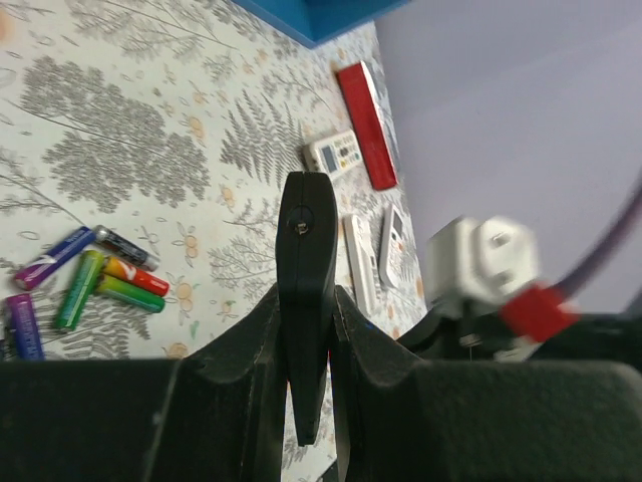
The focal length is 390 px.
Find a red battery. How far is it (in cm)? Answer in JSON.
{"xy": [116, 268], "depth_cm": 22.1}
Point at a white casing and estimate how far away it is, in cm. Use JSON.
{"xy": [483, 263], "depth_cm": 16.8}
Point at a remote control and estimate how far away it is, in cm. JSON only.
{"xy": [391, 258], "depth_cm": 58.6}
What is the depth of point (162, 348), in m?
0.248
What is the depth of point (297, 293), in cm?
8.3
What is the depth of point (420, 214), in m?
0.812
